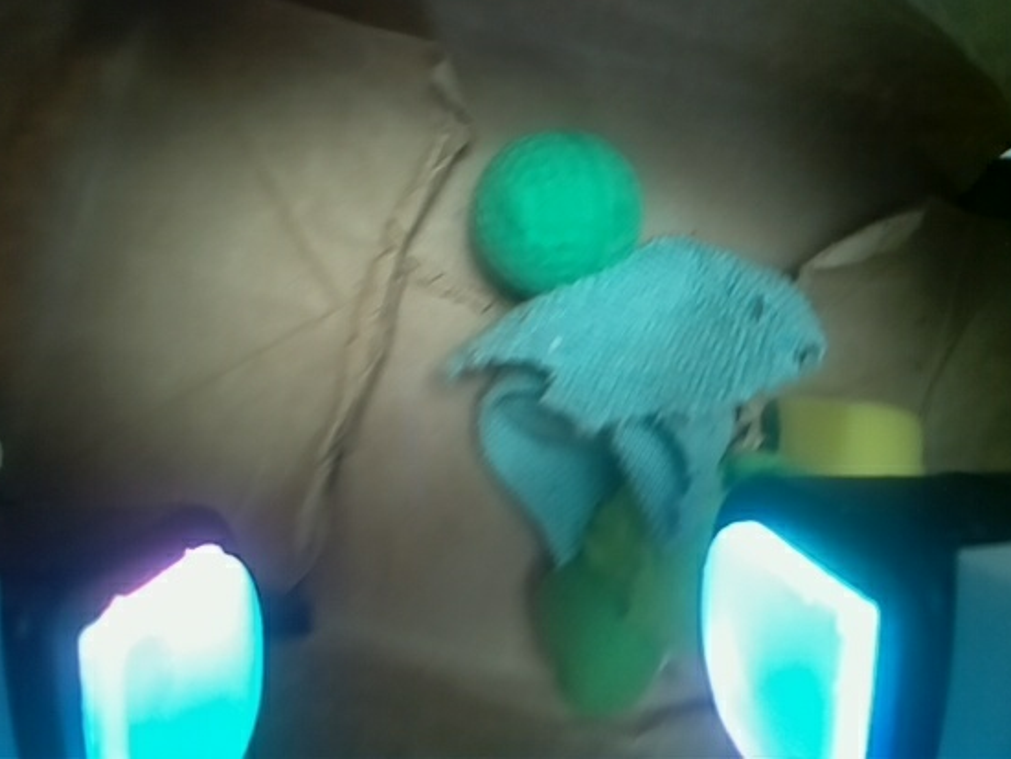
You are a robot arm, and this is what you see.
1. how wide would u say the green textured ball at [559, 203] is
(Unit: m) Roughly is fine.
0.04 metres
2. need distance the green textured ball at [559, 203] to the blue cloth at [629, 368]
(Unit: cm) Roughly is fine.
4 centimetres
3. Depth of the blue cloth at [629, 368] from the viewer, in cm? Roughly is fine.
13 centimetres
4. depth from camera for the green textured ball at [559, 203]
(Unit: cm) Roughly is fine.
14 centimetres
